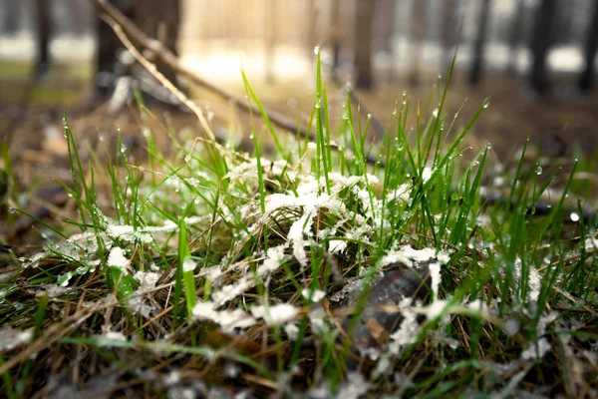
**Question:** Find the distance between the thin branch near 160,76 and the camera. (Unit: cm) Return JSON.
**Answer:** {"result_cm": 38.5}

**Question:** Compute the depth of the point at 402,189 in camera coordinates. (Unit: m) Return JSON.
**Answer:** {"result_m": 0.322}

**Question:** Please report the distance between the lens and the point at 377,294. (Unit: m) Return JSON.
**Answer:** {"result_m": 0.275}

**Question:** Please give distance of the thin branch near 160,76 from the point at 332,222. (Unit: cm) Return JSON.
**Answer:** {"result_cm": 14.0}

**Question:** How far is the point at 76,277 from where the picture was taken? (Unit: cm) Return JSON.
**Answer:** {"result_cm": 31.6}

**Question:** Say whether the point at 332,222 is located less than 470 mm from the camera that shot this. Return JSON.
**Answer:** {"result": true}

